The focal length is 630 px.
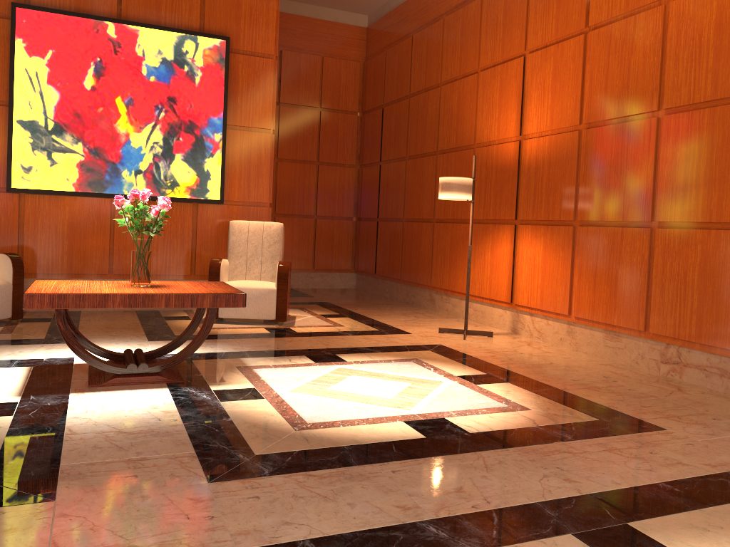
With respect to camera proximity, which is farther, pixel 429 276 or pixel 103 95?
pixel 429 276

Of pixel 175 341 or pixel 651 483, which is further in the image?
pixel 175 341

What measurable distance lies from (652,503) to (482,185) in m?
4.54

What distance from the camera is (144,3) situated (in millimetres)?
6287

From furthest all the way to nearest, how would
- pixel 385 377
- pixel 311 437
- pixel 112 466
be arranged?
1. pixel 385 377
2. pixel 311 437
3. pixel 112 466

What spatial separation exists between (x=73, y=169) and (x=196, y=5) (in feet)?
6.86

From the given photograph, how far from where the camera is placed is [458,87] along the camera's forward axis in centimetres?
706

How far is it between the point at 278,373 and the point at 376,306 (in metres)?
3.69

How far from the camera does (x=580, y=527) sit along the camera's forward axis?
6.84ft

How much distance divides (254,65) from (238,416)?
15.2ft

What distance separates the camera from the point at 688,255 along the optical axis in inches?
168

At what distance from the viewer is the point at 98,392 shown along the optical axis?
3402 mm

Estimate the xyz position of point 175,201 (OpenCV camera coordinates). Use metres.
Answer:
(-1.93, -0.48, 6.43)

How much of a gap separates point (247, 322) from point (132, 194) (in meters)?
2.55

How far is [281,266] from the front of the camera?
592 cm

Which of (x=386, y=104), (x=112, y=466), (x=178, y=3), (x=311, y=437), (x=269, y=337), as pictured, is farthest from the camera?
(x=386, y=104)

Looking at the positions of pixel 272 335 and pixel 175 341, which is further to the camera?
pixel 272 335

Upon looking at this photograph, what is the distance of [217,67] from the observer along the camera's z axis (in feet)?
21.4

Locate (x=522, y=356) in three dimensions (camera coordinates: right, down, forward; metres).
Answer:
(1.23, 0.85, 4.95)

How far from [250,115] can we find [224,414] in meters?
4.31

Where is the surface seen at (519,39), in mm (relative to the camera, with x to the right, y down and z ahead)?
(1479, -2003, 6055)

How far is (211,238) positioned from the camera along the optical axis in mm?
6660

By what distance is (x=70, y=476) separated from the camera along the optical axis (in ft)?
7.57
